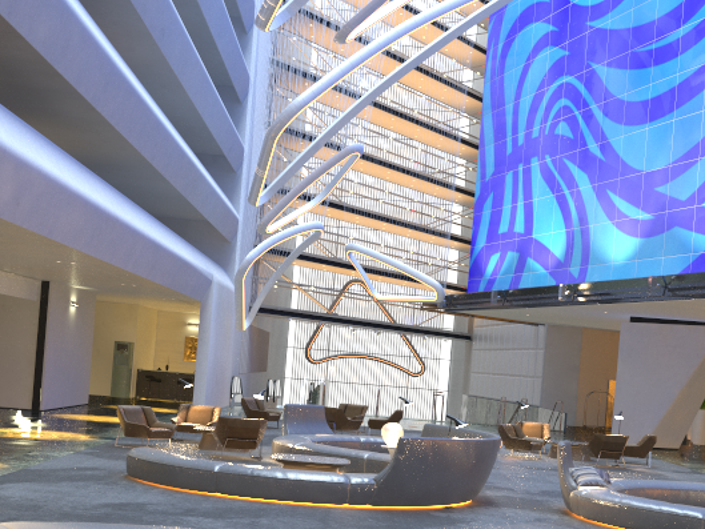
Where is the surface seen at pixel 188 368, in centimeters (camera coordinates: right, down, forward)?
(-666, 422, 4776)

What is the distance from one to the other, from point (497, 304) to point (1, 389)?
16525 mm

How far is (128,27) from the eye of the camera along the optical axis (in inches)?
1090

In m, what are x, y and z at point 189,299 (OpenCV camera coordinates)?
(-4.90, 1.05, 35.59)

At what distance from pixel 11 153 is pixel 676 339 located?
1042 inches

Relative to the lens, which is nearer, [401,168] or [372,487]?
[372,487]

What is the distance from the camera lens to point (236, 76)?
41007mm

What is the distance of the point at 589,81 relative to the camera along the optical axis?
38367 millimetres

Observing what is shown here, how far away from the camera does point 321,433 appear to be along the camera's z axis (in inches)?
937

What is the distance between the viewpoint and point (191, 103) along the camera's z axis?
3543 cm

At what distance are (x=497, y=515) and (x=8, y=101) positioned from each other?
14.5 meters

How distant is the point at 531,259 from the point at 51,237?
25.0 metres

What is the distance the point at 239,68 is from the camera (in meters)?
40.8

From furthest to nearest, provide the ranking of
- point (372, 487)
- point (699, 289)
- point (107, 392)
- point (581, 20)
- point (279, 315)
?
point (279, 315) → point (107, 392) → point (581, 20) → point (699, 289) → point (372, 487)

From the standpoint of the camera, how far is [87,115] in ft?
83.9

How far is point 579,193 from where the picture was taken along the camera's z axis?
38.2 meters

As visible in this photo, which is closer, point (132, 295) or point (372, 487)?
point (372, 487)

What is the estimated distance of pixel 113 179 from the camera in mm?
34910

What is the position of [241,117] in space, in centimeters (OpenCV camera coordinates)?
(-409, -538, 4424)

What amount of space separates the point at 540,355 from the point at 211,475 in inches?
1463

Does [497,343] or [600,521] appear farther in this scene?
[497,343]

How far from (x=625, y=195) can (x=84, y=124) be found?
16.5 m

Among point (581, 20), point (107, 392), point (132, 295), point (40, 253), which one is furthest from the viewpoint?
point (107, 392)
